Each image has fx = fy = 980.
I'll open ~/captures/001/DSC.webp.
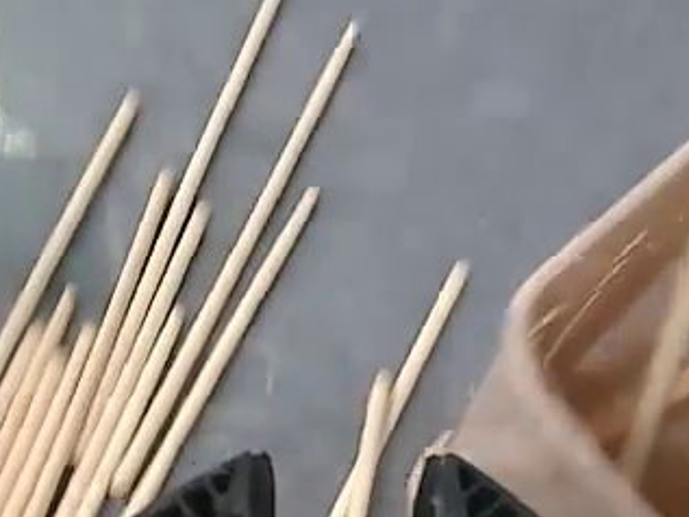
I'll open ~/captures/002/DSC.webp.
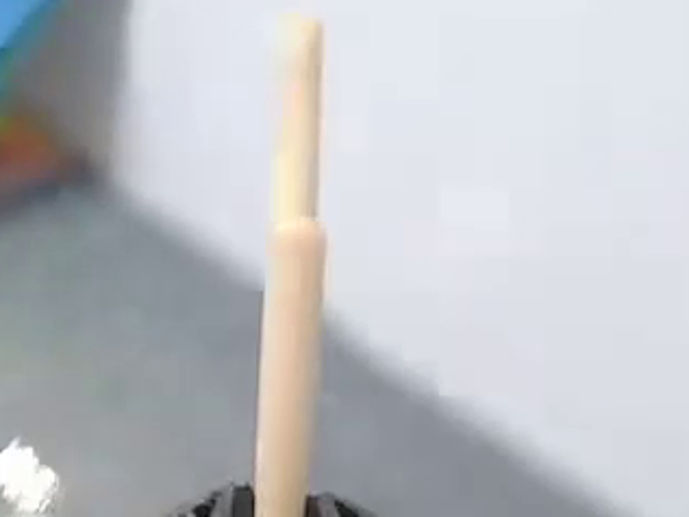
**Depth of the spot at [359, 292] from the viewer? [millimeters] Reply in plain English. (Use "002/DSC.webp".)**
About 639 mm from the camera.

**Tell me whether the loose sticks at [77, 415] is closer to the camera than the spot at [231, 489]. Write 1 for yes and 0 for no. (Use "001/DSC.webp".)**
0

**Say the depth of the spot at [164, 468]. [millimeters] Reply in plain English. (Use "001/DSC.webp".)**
303 mm from the camera.

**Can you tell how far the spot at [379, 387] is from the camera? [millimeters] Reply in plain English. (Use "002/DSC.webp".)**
Roughly 568 mm from the viewpoint.

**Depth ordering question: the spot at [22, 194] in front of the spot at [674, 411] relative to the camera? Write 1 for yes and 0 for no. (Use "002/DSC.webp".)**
0

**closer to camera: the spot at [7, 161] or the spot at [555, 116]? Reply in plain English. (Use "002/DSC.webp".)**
Going with the spot at [555, 116].

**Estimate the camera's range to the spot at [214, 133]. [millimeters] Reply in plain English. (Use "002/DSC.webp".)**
662 mm or so.

